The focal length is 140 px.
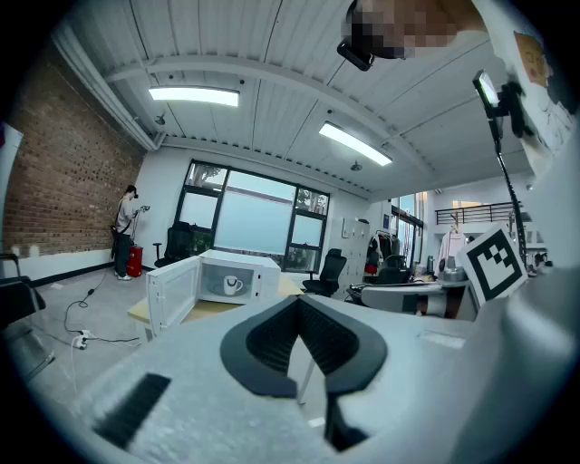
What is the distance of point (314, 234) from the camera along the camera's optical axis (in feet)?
11.133

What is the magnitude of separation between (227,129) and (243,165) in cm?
87.8

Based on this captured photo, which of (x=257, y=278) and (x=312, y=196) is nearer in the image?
(x=257, y=278)

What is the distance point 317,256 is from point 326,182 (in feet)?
6.027

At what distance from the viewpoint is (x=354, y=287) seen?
4.983 ft

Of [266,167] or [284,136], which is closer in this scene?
[284,136]

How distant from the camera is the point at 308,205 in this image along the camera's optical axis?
3350mm

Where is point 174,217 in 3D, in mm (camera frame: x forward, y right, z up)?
(2282, -2392, 282)

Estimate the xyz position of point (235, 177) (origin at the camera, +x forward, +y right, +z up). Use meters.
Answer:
(2.839, -1.279, 1.235)

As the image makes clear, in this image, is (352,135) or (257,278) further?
(352,135)

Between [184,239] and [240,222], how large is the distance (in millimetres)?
1183

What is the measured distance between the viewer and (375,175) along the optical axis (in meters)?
2.683

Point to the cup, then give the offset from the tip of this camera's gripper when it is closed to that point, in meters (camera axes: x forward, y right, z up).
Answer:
[231, 284], offset (0.576, -0.337, -0.234)

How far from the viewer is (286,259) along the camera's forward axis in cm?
317.8

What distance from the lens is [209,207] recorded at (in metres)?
2.657

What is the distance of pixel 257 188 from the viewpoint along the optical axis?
3.005 m

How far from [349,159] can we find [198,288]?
2.952 metres

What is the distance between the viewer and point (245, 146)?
2.457 m
